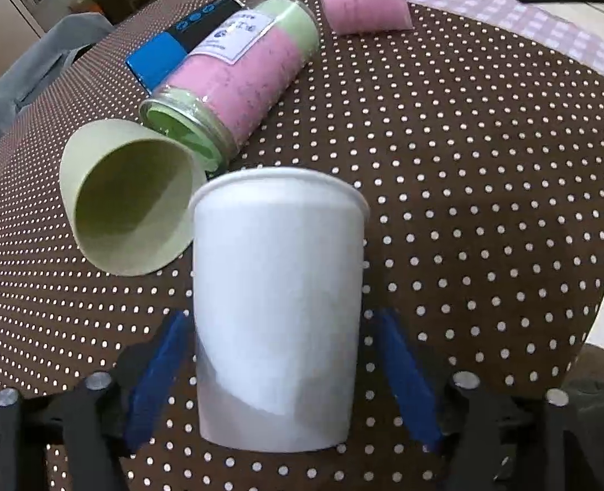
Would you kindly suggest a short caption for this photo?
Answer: Gripper reaching for a white cup
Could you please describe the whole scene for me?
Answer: A white cup stands upright between the blue-padded fingers of a gripper, on a brown cloth with white dots. Behind it are a pale green cup on its side, a pink and green container with a label, and a blue and black object. Part of a pink object and some checkered fabric can be seen near the top.
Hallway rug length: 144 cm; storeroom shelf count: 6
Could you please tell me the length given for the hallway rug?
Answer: The hallway rug's length is given as 144 cm.
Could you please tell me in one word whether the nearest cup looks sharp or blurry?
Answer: Sharp
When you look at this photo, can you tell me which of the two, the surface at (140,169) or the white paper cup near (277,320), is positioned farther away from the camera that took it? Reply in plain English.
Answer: Of the surface at (140,169) and the white paper cup near (277,320), the one sitting further away is the surface at (140,169).
